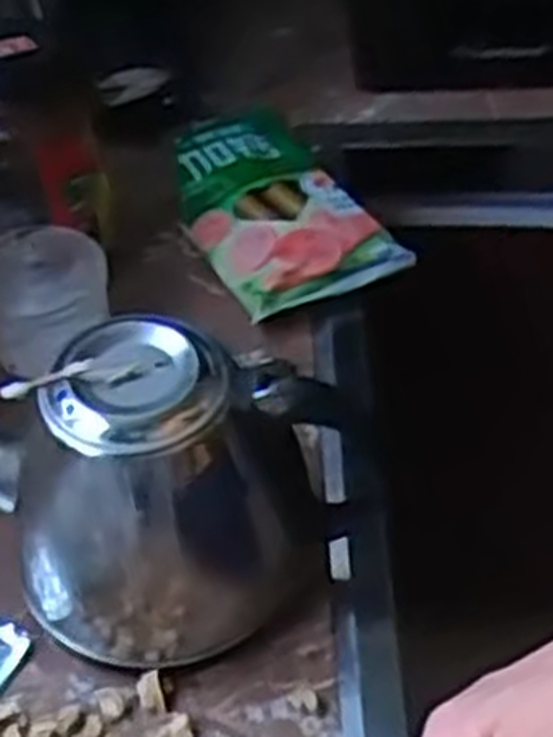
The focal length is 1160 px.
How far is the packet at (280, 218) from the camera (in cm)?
79.8
